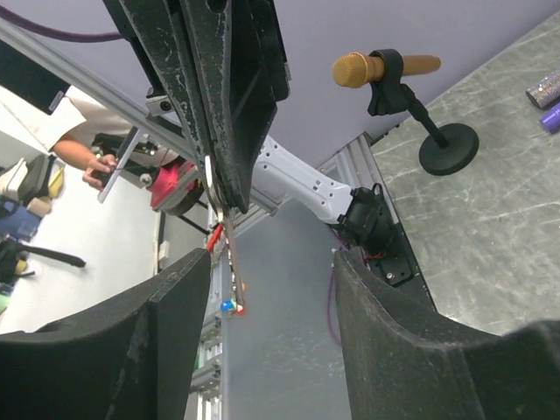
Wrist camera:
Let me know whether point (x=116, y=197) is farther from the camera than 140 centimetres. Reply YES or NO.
YES
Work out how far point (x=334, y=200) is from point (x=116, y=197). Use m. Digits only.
2.932
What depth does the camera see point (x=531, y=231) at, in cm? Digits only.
54.5
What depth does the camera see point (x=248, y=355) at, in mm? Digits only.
826
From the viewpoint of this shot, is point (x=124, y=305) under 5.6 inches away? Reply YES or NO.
YES
